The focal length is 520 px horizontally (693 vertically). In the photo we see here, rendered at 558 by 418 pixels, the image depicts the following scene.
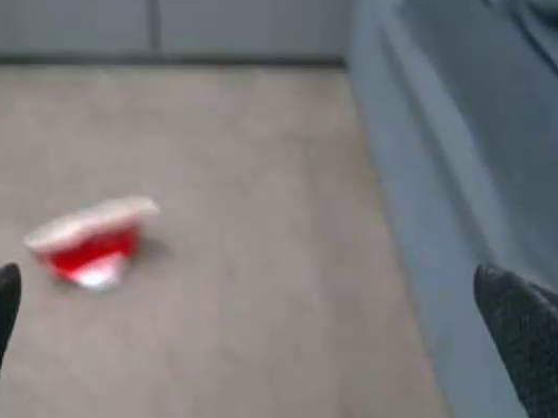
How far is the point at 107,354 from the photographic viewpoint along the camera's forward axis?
1.859 ft

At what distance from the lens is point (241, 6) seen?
1.053 metres

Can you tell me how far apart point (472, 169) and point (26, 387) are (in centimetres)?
48.3

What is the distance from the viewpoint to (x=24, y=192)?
75.9 cm

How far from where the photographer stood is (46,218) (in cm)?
72.3

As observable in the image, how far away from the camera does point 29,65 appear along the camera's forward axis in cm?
104.3

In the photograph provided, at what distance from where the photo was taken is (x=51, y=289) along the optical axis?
24.75 inches

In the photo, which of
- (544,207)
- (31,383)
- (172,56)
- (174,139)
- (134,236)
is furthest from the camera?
(172,56)

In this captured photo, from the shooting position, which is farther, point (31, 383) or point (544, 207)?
point (31, 383)

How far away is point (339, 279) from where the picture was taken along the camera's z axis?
68.2 cm

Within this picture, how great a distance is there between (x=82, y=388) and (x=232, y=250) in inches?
9.88

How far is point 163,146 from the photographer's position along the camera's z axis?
86.5cm

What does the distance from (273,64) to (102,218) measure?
56.4 cm

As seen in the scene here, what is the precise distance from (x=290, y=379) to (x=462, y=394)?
0.563ft

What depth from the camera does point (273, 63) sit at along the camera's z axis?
109.6cm

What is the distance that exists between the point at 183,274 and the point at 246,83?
0.446m

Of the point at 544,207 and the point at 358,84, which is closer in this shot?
the point at 544,207

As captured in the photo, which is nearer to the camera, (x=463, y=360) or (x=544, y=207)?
(x=544, y=207)

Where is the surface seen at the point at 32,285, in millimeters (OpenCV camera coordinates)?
(-322, 74, 633)

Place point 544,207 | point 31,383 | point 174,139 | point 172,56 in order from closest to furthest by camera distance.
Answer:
point 544,207 < point 31,383 < point 174,139 < point 172,56

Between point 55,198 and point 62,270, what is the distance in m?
0.170

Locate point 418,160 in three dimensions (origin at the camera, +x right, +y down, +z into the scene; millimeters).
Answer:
(160, -41, 648)

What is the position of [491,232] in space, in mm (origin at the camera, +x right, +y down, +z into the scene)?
(178, 17, 474)
